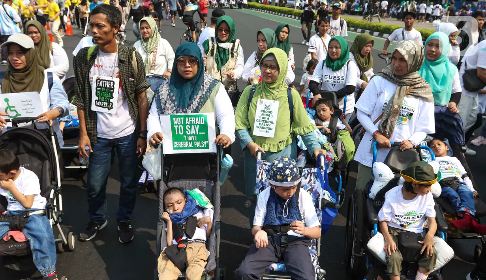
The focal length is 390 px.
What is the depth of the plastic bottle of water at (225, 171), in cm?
345.2
